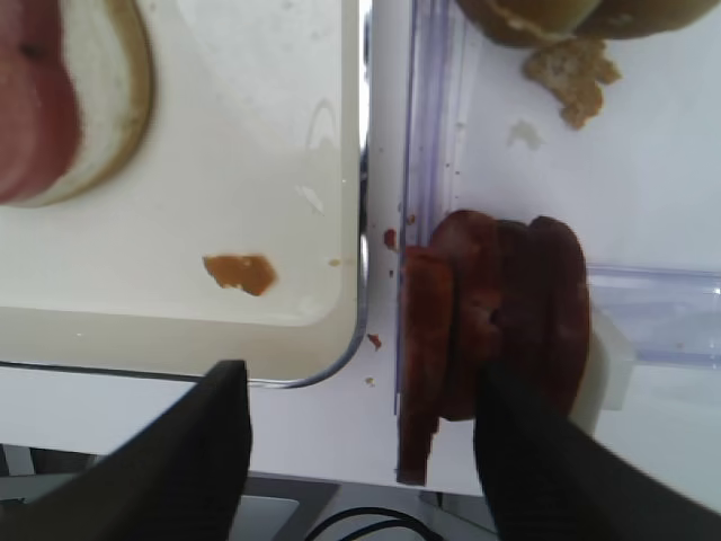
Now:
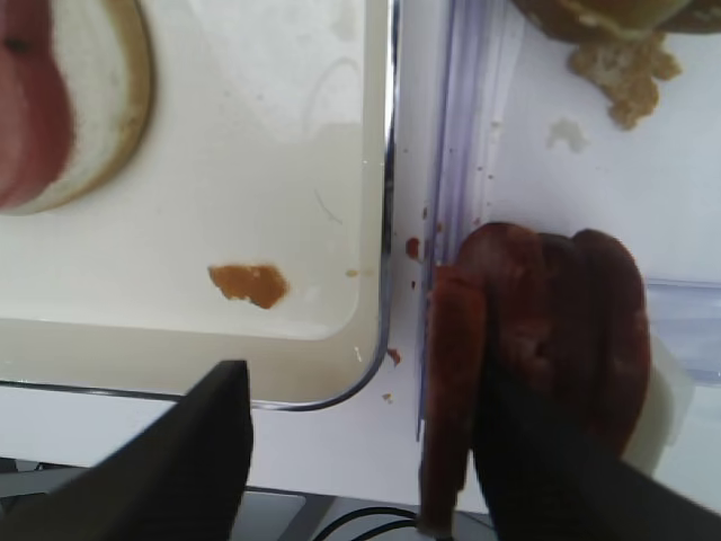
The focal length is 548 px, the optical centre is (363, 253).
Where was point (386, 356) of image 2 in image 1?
[367, 339]
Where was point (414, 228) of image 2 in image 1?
[390, 220]
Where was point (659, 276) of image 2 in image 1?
[608, 262]
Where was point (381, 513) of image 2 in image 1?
[371, 513]
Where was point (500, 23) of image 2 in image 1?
[462, 33]
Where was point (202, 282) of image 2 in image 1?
[197, 271]
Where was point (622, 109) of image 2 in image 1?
[572, 111]
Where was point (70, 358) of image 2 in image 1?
[72, 343]
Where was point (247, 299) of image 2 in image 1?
[239, 287]
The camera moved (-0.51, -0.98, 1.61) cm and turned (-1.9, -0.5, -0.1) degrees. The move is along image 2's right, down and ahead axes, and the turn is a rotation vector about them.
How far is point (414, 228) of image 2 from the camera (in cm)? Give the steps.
Match in image 1: (390, 220)
Lens distortion: small
With the camera's turn undone = (390, 220) rotated by (1.9, 0.5, 0.1) degrees = (395, 202)
Shift in y = 202 − 228 = -26 px
Pixels from centre = 202 − 253 = -51 px
Depth = (focal length × move down − pixels from centre × move ahead) ÷ shift = (548 × (-0.98) − (-51) × 1.61) ÷ (-26) = (-537.04 − (-82.11)) ÷ (-26) = -454.93 ÷ (-26) = 17.5 cm
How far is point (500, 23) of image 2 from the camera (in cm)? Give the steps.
Match in image 1: (462, 33)
Lens distortion: small
With the camera's turn undone = (462, 33) rotated by (1.9, 0.5, 0.1) degrees = (469, 11)
Shift in x = 469 − 500 = -31 px
Pixels from centre = 469 − 363 = 106 px
Depth = (focal length × move right − pixels from centre × move ahead) ÷ shift = (548 × (-0.51) − 106 × 1.61) ÷ (-31) = (-279.48 − 170.66) ÷ (-31) = -450.14 ÷ (-31) = 14.5 cm
